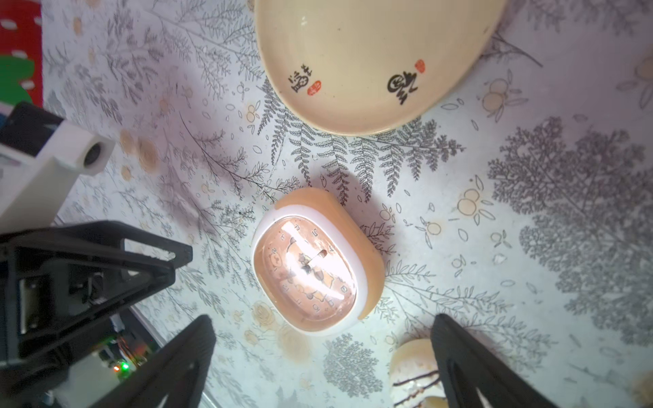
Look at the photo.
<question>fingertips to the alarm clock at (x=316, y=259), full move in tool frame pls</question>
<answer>0.6 cm to the left / 2.5 cm down / 7.1 cm forward</answer>
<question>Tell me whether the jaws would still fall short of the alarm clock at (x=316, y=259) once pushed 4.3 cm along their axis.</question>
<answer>Yes</answer>
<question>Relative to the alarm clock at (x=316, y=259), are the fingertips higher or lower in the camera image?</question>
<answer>Lower</answer>
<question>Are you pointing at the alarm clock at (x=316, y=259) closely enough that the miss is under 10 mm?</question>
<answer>No</answer>
